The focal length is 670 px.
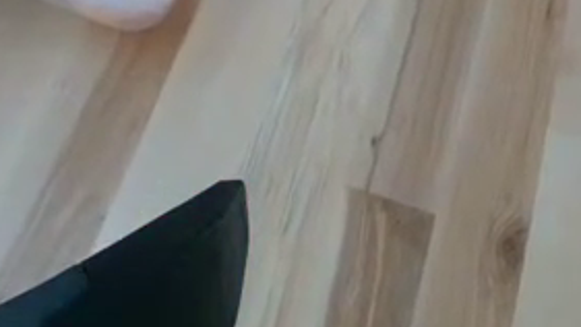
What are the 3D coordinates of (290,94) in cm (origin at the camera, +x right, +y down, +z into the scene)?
(0.1, -3.2, 30.4)

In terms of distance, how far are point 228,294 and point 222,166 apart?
0.194 m

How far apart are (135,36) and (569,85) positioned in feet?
0.686

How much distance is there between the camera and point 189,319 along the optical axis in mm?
86

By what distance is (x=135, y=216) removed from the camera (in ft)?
0.928

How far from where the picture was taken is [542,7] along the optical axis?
33.0cm

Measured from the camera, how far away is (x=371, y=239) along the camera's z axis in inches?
11.42

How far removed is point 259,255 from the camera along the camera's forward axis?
0.284 meters

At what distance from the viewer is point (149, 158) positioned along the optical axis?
29.0 cm

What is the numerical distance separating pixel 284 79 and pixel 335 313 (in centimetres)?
10.4

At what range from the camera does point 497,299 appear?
28.9 centimetres

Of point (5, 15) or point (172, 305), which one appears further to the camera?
point (5, 15)

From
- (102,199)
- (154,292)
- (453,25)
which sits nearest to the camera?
(154,292)

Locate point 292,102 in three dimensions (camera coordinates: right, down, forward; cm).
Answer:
(0.2, -2.8, 30.3)

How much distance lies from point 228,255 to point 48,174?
20.5 centimetres

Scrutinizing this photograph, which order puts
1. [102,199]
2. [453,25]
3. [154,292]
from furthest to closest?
[453,25]
[102,199]
[154,292]

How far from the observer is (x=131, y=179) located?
0.287 metres

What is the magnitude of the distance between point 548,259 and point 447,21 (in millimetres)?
122

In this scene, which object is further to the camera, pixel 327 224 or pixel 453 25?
pixel 453 25

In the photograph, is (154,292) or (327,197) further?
(327,197)

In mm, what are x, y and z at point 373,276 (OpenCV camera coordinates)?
(35, 47, 286)

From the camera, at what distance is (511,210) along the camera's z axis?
300 millimetres
